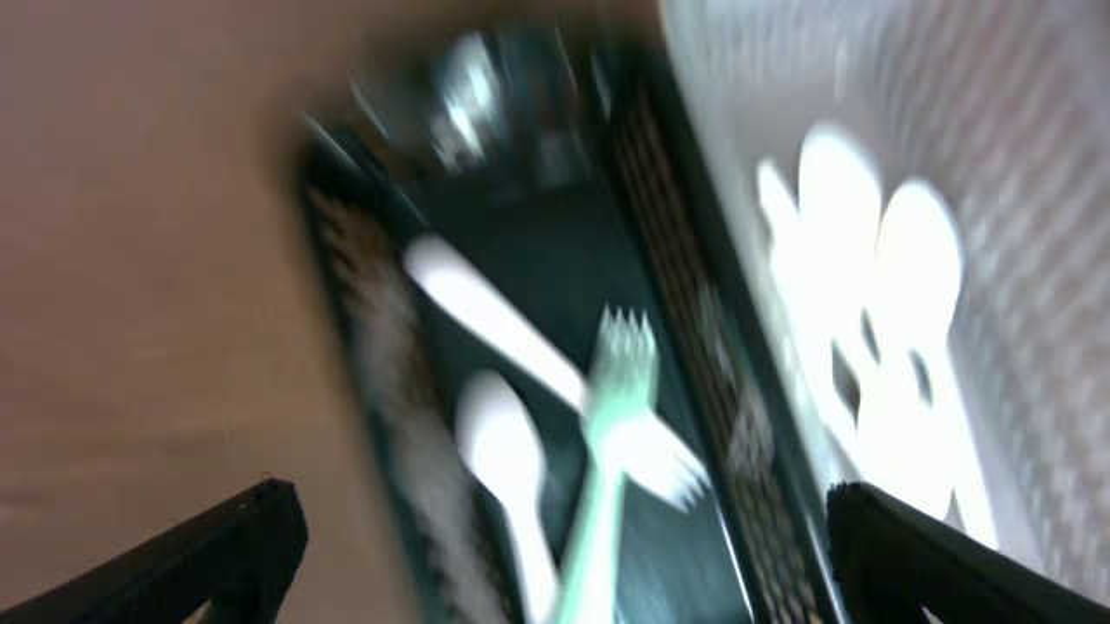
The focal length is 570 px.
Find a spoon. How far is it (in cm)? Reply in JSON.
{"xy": [505, 455], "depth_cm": 24.4}
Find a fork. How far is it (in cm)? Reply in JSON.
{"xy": [611, 441], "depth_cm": 25.3}
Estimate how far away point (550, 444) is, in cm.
25.1
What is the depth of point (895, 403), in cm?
25.3
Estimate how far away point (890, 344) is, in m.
0.254
